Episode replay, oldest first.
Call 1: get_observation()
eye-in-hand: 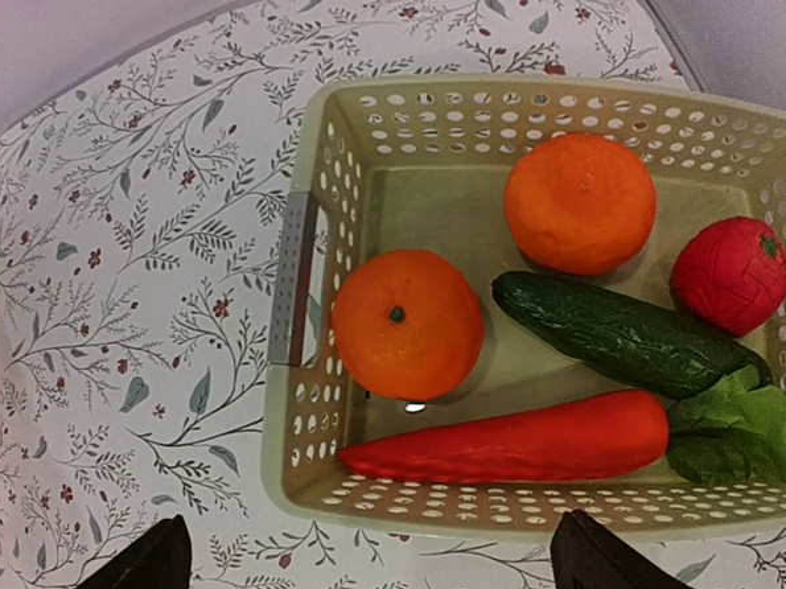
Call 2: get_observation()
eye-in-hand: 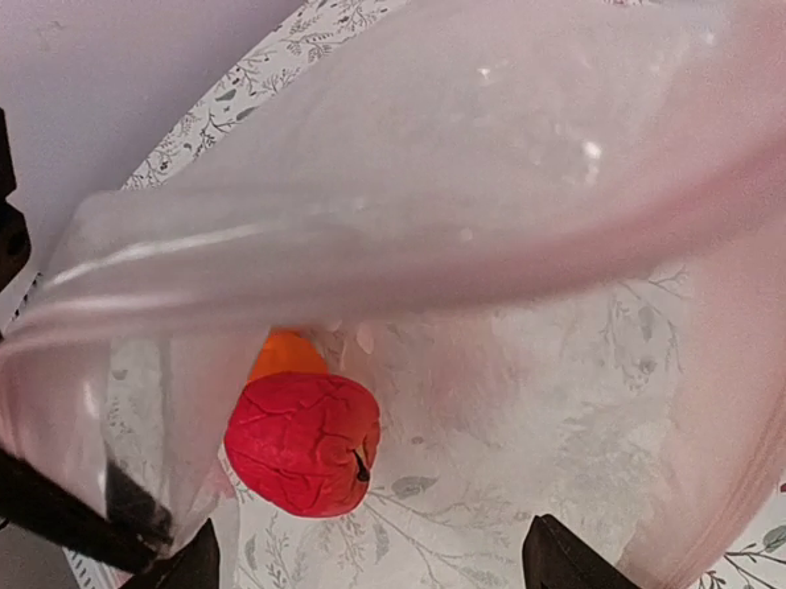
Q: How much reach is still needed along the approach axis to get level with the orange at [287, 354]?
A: 0.154 metres
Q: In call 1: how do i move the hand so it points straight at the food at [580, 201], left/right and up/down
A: right 0.104 metres, up 0.053 metres
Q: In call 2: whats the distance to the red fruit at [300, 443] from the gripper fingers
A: 0.075 metres
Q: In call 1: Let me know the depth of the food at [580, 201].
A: 0.197 metres
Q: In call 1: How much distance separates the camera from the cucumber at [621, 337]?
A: 0.198 metres
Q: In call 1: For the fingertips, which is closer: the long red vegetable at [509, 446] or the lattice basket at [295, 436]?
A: the lattice basket
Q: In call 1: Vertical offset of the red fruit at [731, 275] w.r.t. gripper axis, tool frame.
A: up 0.032 metres
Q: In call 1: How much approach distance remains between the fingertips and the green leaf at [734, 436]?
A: 0.068 metres
